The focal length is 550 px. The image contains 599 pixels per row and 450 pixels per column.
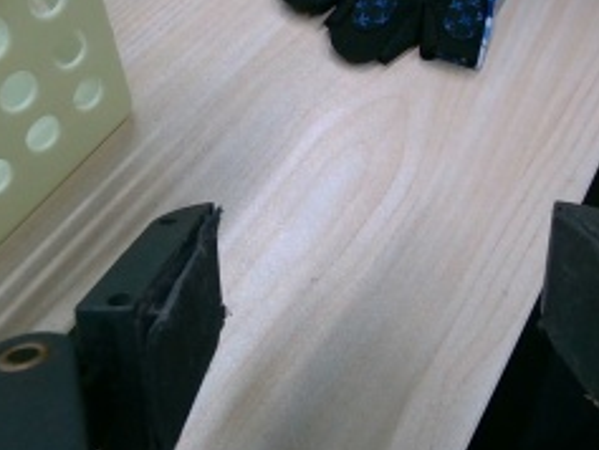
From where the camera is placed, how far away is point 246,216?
15.1 cm

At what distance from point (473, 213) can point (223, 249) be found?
7.0cm

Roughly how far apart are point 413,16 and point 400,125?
42 mm

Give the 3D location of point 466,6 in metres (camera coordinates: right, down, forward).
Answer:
(0.056, -0.074, 0.178)

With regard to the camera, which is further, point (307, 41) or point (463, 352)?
point (307, 41)

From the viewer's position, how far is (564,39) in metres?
0.185

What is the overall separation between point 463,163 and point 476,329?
0.167ft

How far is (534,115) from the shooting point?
0.556ft

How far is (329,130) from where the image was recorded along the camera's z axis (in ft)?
0.540

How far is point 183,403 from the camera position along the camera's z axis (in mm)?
78

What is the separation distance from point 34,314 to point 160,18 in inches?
4.01

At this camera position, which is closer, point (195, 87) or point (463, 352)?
point (463, 352)

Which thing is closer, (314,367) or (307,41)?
(314,367)

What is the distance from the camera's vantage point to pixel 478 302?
14.1 cm

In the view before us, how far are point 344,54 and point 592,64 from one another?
0.087 meters

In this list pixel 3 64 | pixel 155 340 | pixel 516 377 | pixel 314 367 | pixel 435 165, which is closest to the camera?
pixel 155 340

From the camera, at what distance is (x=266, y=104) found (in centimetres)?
16.8

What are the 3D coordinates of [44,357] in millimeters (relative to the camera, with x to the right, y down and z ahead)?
(-29, 15, 65)

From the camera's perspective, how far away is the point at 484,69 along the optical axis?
0.581 feet

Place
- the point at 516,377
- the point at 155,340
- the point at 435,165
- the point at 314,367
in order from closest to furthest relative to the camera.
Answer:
the point at 155,340
the point at 314,367
the point at 435,165
the point at 516,377

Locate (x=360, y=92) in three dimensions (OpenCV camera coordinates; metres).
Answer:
(0.019, -0.042, 0.172)

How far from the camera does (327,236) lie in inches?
5.86

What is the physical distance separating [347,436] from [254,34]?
12.7 cm
